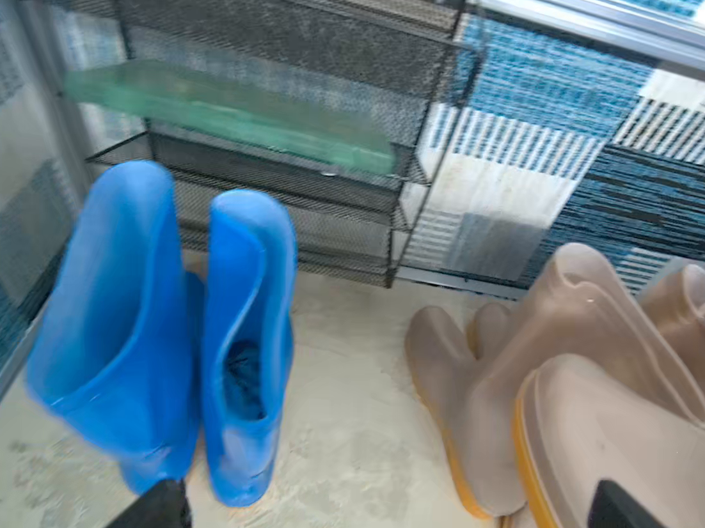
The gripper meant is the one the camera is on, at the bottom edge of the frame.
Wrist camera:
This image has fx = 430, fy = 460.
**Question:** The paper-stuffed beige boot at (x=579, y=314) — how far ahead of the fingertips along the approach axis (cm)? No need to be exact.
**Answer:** 22 cm

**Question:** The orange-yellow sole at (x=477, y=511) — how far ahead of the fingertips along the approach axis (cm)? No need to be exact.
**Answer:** 23 cm

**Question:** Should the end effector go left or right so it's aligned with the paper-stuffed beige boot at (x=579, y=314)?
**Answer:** right

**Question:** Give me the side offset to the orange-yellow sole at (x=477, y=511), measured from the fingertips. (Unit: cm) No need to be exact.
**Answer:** 9 cm to the right

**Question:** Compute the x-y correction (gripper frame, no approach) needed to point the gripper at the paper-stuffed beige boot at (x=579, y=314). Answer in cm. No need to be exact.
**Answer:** 15 cm to the right; 10 cm down

